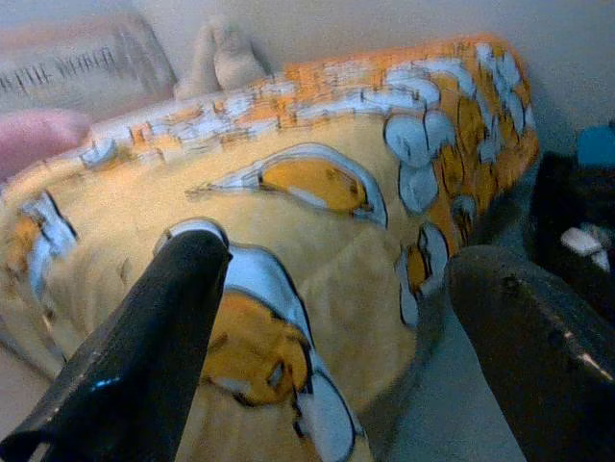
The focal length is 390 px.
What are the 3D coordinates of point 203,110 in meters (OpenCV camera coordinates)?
(-0.327, -0.370, 1.236)

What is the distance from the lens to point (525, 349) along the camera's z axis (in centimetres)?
7.3

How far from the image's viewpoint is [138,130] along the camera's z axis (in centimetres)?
113.2

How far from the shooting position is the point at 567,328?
0.213 feet

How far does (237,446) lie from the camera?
0.434m

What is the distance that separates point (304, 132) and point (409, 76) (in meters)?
0.440

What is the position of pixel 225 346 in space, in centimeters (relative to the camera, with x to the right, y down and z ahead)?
(-8.2, 12.0, 39.3)

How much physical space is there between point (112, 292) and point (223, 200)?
0.171 metres

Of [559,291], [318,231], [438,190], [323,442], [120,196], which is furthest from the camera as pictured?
[438,190]

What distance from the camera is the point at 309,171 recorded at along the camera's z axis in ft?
1.781

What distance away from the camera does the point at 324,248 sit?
0.477 metres

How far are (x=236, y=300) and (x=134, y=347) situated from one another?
1.126ft

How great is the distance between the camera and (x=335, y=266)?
482mm

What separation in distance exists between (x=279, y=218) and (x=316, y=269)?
0.075m

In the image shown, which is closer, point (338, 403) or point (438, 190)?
point (338, 403)

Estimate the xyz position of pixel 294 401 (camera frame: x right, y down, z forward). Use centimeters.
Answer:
(-1.3, 18.3, 41.0)

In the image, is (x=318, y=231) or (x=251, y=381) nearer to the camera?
(x=251, y=381)

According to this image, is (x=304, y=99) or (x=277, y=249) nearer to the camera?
(x=277, y=249)

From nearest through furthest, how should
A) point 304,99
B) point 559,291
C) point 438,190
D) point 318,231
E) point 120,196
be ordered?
point 559,291 → point 318,231 → point 120,196 → point 438,190 → point 304,99

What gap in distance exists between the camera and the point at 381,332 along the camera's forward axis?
0.540 metres

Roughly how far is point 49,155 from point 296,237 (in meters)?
0.844

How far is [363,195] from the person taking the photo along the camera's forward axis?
55.7 cm

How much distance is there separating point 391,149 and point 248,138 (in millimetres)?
266
